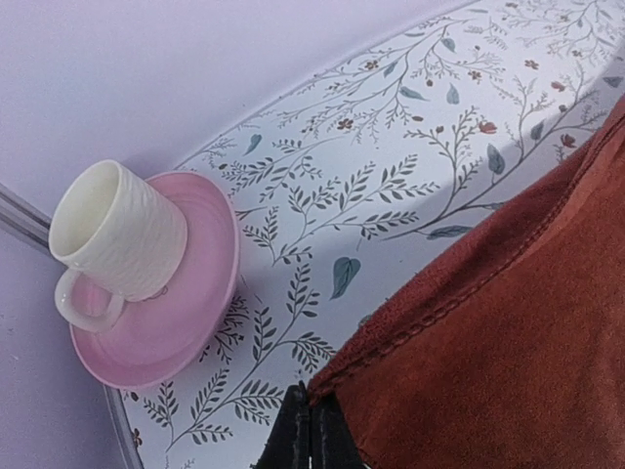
Compare the depth of the spot at 485,446 and the spot at 25,236; which is closer to the camera?
[A] the spot at 485,446 [B] the spot at 25,236
[A]
depth from camera for the spot at 46,59
[A] 2.6 inches [B] 4.6 inches [C] 14.2 inches [D] 8.1 inches
[D]
Could you work out the distance between the spot at 61,157 and the spot at 46,59?
[A] 9.4 inches [B] 4.3 inches
[B]
